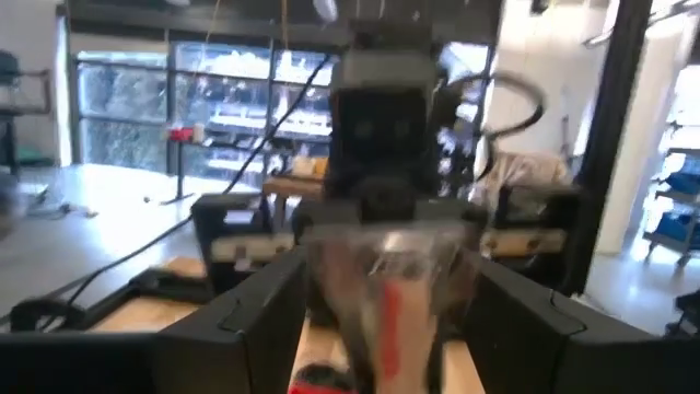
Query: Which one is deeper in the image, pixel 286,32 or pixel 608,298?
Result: Pixel 286,32.
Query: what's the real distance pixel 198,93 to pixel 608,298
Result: About 16.0 feet.
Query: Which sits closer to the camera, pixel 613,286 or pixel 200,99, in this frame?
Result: Pixel 613,286.
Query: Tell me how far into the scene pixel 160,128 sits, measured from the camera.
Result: About 15.2 feet.
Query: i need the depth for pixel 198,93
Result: About 14.7 feet.
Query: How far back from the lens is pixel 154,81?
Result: About 14.8 feet.
